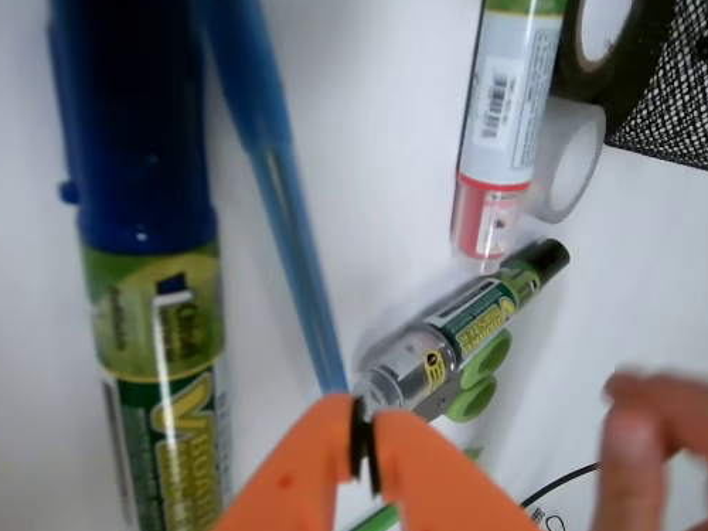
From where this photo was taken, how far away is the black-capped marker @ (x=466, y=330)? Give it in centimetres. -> It's 17 centimeters away.
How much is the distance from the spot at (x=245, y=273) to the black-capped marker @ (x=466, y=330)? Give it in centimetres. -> Just about 9 centimeters.
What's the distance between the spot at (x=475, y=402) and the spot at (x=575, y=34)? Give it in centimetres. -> About 17 centimeters apart.
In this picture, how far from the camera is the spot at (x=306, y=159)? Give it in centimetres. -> It's 11 centimeters away.
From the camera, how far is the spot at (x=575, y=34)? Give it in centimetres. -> Roughly 14 centimeters.
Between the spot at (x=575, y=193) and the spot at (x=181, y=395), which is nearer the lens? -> Should be the spot at (x=181, y=395).
